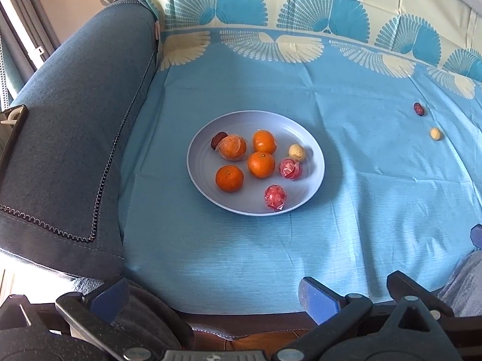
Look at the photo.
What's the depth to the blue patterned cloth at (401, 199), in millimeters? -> Roughly 333 millimeters from the viewpoint.
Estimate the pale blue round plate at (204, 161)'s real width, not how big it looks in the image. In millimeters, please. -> I'd estimate 198 millimeters.
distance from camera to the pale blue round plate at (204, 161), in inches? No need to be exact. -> 15 inches from the camera.
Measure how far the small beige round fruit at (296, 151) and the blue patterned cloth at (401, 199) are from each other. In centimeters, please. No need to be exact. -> Just about 19 centimeters.
